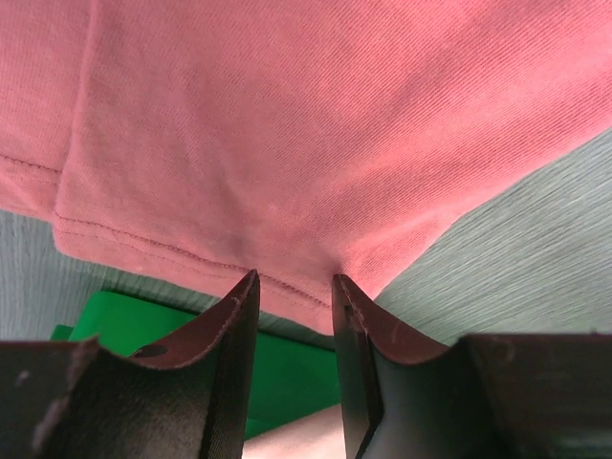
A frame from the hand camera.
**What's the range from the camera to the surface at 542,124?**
9.6 centimetres or so.

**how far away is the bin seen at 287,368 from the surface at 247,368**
Looks like 10.7 centimetres.

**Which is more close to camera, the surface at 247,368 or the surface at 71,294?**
Closer: the surface at 247,368

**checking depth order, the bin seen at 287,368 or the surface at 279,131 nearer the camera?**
Going with the surface at 279,131.

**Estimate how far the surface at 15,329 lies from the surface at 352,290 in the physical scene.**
Best guess: 22.9 centimetres.

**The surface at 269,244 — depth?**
About 14.6 centimetres.

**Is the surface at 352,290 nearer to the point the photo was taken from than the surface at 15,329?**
yep

